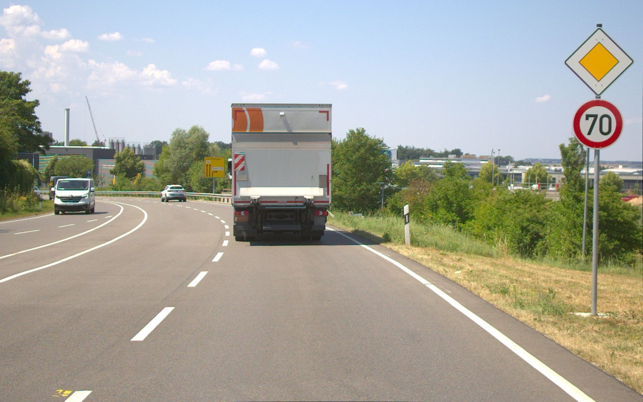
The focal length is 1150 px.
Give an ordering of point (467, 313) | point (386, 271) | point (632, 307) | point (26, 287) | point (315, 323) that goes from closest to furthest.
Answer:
point (315, 323) < point (467, 313) < point (632, 307) < point (26, 287) < point (386, 271)

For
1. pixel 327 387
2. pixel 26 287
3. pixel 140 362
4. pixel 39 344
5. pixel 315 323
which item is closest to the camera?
pixel 327 387

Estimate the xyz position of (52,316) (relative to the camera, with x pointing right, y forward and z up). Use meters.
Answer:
(-3.02, 12.99, -1.34)

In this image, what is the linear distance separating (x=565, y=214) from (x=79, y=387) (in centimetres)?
4346

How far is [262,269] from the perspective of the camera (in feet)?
65.5

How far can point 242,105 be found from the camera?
28.0 meters

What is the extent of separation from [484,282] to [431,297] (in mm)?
2549

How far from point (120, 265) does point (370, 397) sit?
1358 centimetres

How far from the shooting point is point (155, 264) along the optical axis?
68.5 feet

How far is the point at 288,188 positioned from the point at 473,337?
1754cm

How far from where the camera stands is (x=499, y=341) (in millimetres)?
10796

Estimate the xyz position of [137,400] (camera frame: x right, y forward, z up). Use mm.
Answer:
(-1267, 7989, -1408)

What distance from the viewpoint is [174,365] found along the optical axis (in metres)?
9.45

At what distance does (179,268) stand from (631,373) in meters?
12.0

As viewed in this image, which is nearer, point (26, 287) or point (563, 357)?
point (563, 357)

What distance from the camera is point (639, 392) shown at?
8381 mm

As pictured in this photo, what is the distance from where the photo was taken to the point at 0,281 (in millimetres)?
17761

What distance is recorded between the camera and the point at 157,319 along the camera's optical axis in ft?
42.2

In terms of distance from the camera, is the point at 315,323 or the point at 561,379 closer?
the point at 561,379

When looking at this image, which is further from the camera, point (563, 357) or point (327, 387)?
point (563, 357)

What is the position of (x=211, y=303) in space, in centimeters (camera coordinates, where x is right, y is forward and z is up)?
(-136, 1443, -133)

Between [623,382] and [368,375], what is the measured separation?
1.95 metres

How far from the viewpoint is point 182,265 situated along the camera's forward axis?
2090cm
